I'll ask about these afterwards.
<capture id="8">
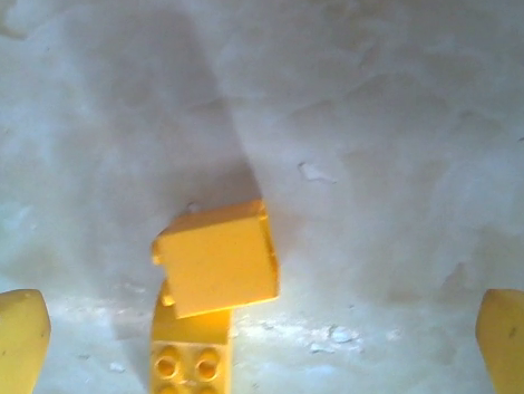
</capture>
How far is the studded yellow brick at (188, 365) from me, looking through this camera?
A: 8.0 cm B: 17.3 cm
B
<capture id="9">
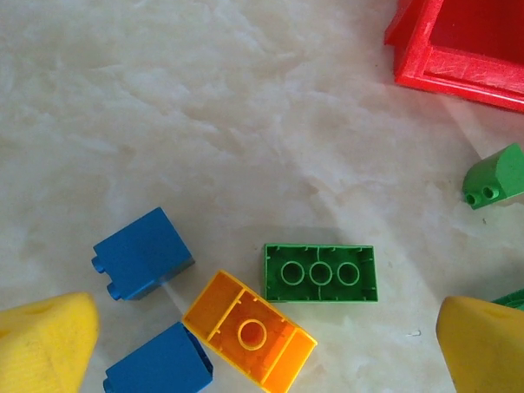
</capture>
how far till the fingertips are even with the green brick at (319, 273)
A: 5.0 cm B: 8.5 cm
B
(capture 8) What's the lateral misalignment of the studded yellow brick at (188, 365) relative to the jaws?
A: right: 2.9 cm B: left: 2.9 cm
B
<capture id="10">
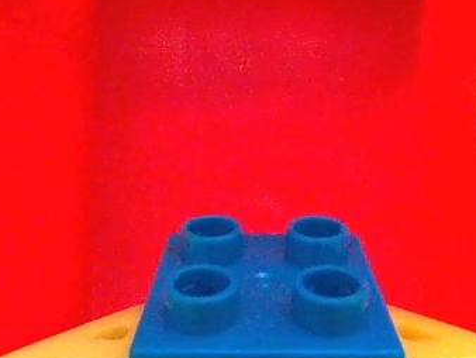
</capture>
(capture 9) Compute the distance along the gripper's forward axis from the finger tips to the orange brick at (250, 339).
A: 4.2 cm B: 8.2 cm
A
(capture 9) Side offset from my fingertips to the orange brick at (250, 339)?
left: 0.8 cm
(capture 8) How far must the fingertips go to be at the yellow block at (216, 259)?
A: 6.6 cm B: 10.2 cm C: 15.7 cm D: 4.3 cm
A
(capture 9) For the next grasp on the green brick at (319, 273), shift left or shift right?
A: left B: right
B
